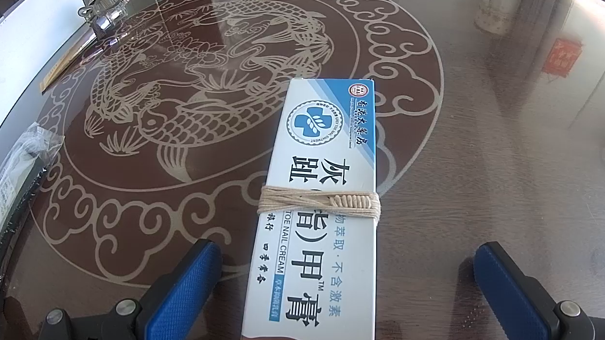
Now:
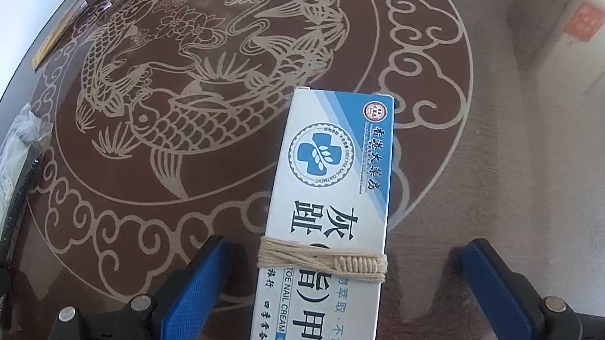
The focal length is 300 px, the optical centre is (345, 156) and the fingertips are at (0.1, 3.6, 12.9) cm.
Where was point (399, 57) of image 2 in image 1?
[377, 65]
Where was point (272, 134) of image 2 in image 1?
[270, 127]
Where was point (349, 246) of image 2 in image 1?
[343, 188]
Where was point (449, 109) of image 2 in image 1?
[424, 100]
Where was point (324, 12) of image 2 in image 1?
[312, 37]
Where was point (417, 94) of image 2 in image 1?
[395, 91]
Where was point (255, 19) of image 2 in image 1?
[252, 44]
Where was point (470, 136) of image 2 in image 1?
[445, 119]
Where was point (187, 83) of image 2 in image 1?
[193, 93]
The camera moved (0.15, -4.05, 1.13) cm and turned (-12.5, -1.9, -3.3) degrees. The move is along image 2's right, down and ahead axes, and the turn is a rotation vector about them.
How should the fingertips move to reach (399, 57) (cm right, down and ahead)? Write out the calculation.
Match in image 1: (377, 65)
Lens distortion: small
Without the rotation = (377, 65) rotated by (12.5, 1.9, 3.3) degrees = (399, -11)
Shift in y = -11 - 57 = -68 px
Pixels from centre = -11 - 156 = -167 px
Depth = (focal length · move down - pixels from centre · move ahead) / shift = (300 · (-4.05) - (-167) · 1.13) / (-68) = (-1215 - (-188.71)) / (-68) = -1026.29 / (-68) = 15.1 cm
Right of the camera ≈ 2.8 cm
Down from the camera ≈ -5.3 cm
Offset = (right, down, depth) - fingertips = (2.8, -5.3, 15.1) - (0.1, 3.6, 12.9) = (2.7, -8.9, 2.2) cm
If I closed now, would that point be between the fingertips? no
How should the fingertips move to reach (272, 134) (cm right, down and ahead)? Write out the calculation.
Match in image 1: (270, 127)
Lens distortion: small
Without the rotation = (270, 127) rotated by (12.5, 1.9, 3.3) degrees = (281, 55)
Shift in y = 55 - 134 = -79 px
Pixels from centre = 55 - 156 = -101 px
Depth = (focal length · move down - pixels from centre · move ahead) / shift = (300 · (-4.05) - (-101) · 1.13) / (-79) = (-1215 - (-114.13)) / (-79) = -1100.87 / (-79) = 13.9 cm
Right of the camera = (x - centre x) · depth / focal length = (272 - 345) · 13.9 / 300 = -3.4 cm
Down from the camera = (y - centre y) · depth / focal length = (134 - 156) · 13.9 / 300 = -1.0 cm
Offset = (right, down, depth) - fingertips = (-3.4, -1.0, 13.9) - (0.1, 3.6, 12.9) = (-3.5, -4.6, 1.0) cm
If I closed now, would that point be between the fingertips? no
